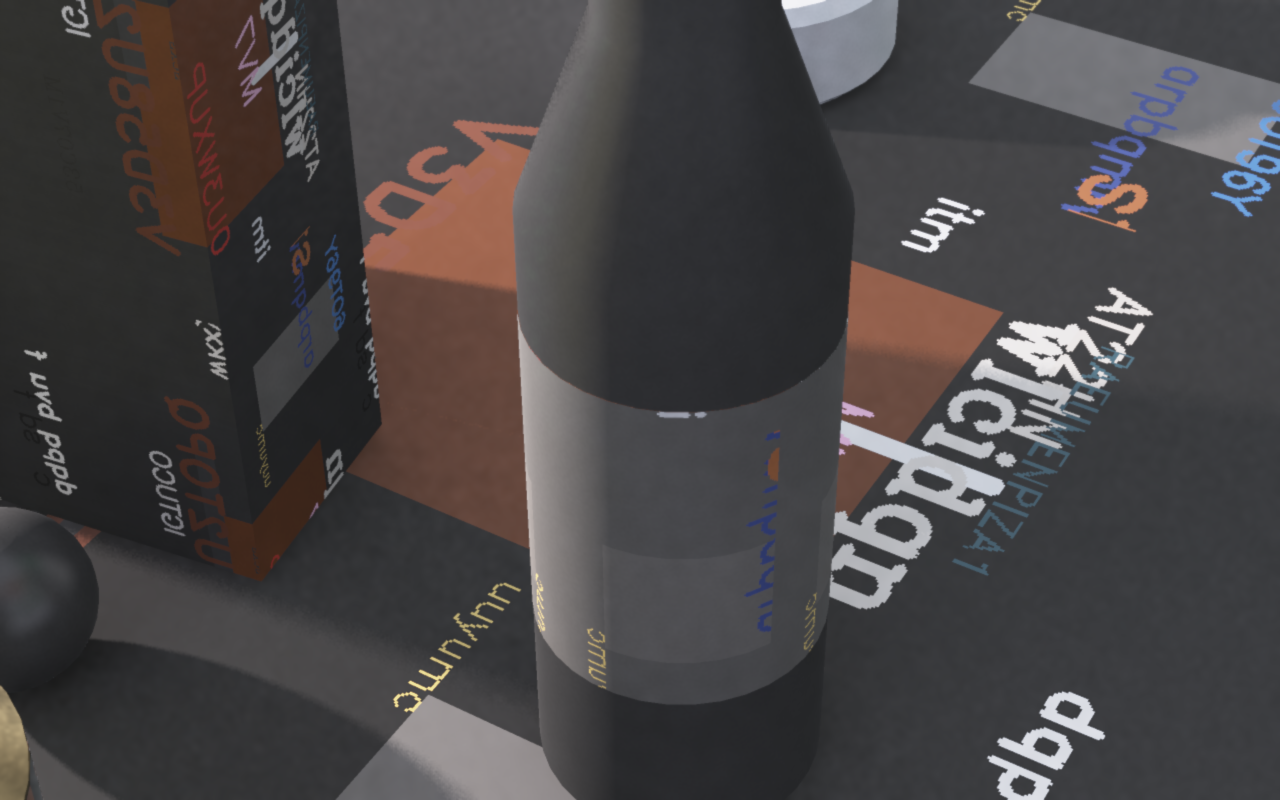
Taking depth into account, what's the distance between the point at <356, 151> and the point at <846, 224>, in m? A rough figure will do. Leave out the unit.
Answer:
0.29
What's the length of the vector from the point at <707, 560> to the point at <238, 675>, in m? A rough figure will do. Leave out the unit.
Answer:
0.14
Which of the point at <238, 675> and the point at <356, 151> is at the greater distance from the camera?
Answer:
point at <356, 151>
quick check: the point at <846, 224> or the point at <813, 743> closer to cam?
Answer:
point at <846, 224>
